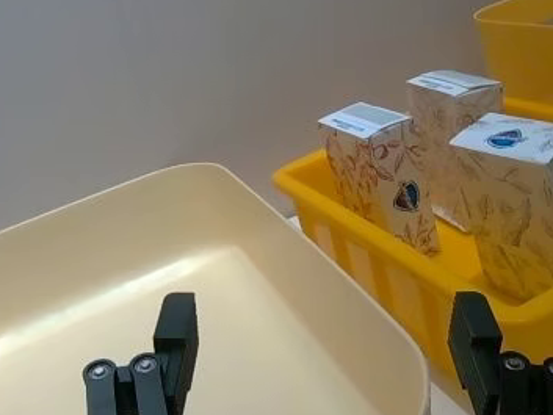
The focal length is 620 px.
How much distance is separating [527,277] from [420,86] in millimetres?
153

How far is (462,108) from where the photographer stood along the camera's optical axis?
0.379m

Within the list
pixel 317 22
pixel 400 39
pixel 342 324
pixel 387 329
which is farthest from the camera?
pixel 400 39

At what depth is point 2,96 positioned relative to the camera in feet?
1.398

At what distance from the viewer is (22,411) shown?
387mm

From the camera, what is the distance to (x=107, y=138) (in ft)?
1.509

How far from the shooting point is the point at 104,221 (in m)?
0.467

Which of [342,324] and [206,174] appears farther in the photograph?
[206,174]

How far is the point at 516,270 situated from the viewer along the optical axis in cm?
32.4

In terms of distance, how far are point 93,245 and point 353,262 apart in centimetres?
21.2

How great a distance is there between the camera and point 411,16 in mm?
514

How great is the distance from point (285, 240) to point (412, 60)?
0.851 ft

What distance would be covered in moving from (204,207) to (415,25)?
9.30 inches

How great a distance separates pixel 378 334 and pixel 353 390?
7.1cm

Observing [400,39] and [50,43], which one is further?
[400,39]

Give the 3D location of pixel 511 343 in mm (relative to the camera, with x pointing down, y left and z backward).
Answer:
(52, -91, -234)

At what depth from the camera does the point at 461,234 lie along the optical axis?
0.420m

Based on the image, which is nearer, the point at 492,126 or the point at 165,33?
the point at 492,126

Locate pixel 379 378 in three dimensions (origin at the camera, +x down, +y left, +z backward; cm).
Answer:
(7.6, -4.6, -27.2)

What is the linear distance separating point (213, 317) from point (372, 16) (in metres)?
0.273

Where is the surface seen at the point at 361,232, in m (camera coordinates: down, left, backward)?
(0.013, -0.045, -0.325)

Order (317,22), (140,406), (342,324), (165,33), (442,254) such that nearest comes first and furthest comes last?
(140,406)
(342,324)
(442,254)
(165,33)
(317,22)

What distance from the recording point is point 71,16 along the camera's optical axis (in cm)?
42.5
